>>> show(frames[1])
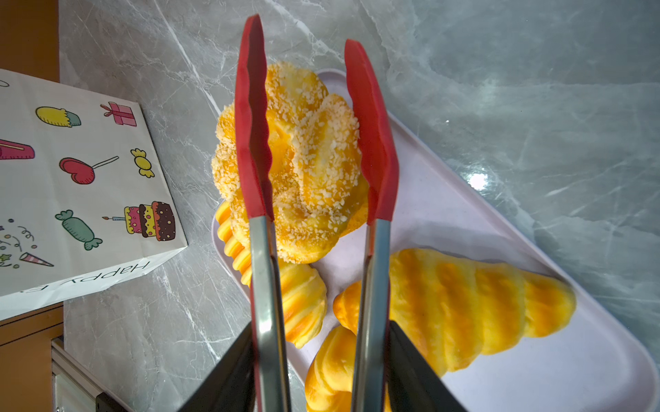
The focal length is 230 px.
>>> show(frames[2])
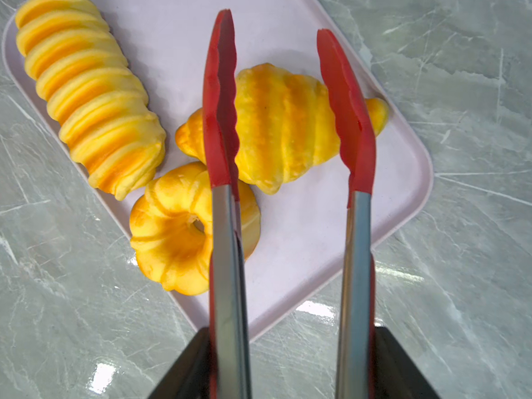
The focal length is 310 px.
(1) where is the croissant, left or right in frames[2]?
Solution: Left
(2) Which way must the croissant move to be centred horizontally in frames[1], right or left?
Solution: Left
